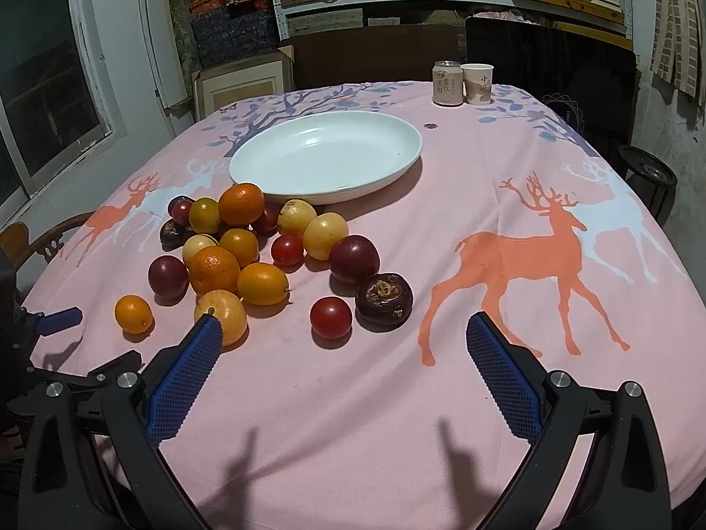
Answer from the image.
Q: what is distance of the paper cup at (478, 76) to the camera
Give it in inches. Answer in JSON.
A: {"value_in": 20.2}
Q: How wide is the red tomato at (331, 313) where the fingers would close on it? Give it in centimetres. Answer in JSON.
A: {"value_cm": 2.9}
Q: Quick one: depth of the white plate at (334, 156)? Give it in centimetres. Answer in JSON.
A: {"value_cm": 41.7}
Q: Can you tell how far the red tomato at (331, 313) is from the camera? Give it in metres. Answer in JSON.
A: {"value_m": 0.199}
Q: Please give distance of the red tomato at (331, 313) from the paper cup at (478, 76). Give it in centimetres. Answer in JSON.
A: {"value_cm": 55.9}
